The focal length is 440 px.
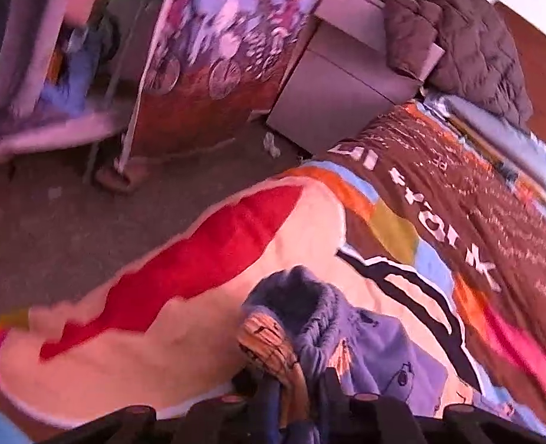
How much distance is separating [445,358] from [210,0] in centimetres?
69.5

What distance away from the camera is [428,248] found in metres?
0.459

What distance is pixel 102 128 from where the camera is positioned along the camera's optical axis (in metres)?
0.852

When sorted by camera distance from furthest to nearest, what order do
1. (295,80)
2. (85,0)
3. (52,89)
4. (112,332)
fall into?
(295,80), (52,89), (85,0), (112,332)

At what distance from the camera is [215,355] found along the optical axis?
0.625ft

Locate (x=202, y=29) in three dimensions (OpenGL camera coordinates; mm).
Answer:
(-133, 358, -752)

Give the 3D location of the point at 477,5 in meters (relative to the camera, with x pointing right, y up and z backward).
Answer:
(0.764, 0.860, -1.409)

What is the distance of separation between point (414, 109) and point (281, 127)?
21.49 inches

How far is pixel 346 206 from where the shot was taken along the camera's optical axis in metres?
0.409

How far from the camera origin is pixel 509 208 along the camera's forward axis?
0.919m

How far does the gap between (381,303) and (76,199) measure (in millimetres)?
756

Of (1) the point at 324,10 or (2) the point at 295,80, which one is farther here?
(2) the point at 295,80

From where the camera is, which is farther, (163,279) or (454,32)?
(454,32)

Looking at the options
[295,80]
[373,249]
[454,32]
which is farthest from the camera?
[295,80]

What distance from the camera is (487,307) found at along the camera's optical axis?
1.468ft

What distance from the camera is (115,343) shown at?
6.52 inches

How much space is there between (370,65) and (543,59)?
31.38 inches

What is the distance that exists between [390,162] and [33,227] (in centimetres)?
65.2

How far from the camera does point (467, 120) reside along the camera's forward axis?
1.313m

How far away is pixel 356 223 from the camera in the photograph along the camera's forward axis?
398mm

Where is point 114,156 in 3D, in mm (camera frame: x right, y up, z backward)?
(-352, 151, -923)

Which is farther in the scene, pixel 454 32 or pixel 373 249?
pixel 454 32

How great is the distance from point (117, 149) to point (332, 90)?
812 mm
